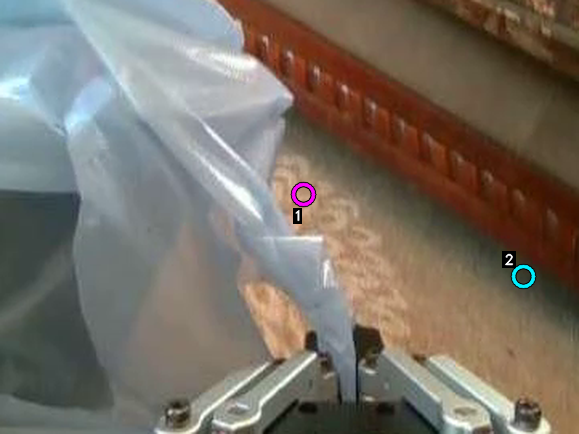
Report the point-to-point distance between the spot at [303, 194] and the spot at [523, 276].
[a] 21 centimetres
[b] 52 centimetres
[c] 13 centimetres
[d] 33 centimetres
d
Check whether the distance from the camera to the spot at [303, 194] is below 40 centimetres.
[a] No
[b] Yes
a
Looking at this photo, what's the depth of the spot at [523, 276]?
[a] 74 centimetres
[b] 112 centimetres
a
